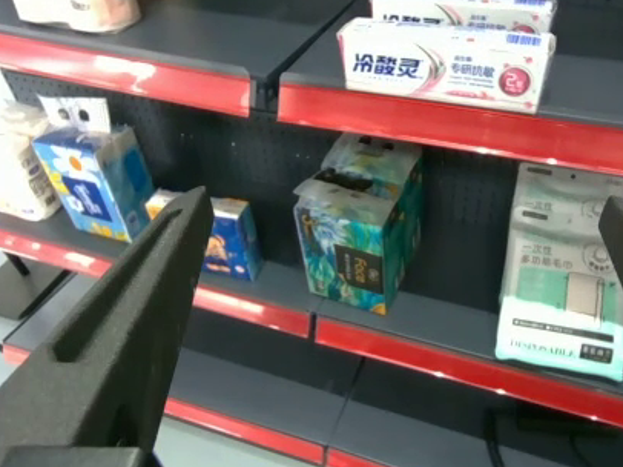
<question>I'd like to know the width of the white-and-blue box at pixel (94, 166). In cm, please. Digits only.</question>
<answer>15.6</answer>
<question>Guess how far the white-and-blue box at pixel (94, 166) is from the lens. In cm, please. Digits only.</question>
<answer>79.5</answer>
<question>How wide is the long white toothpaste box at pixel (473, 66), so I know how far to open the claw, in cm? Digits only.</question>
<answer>6.4</answer>
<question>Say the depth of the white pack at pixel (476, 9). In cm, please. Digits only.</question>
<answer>51.9</answer>
